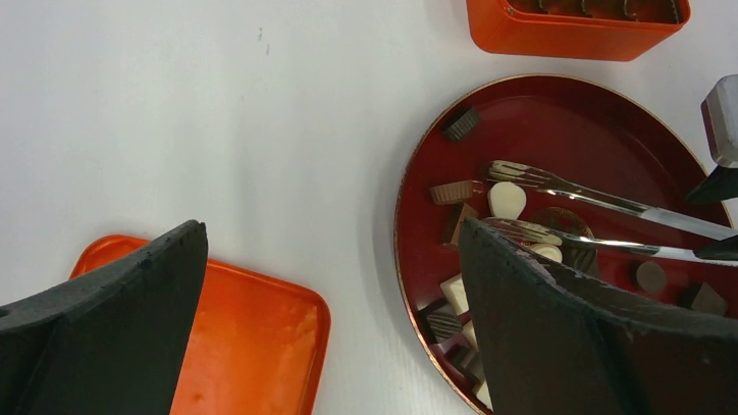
Suppose the lens faces south horizontally: is the red plate at (560, 124) more to the west or east of the image centre? -> west
Suppose I mirror this picture across its horizontal axis. Would the orange lid then appear on the right or left? -> left
